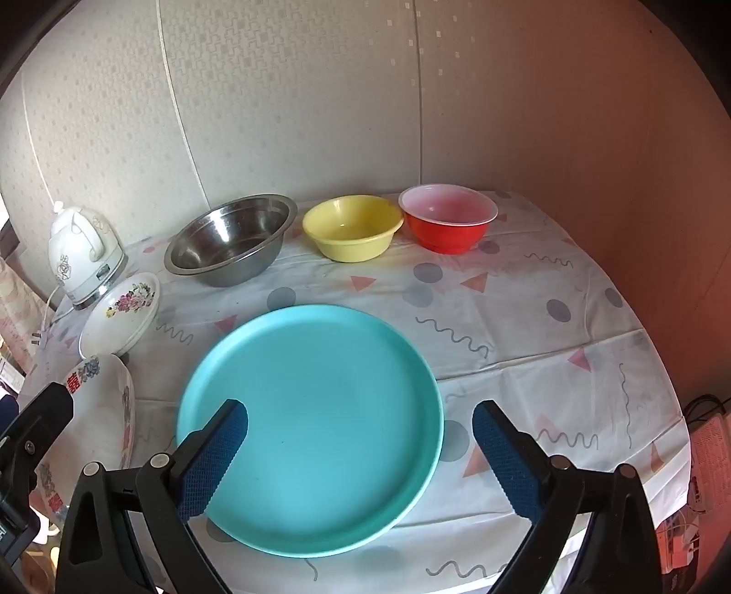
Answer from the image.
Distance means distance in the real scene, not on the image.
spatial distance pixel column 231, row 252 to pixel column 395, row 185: 0.309 meters
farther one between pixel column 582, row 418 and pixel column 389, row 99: Pixel column 389, row 99
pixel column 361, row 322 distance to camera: 0.243 meters
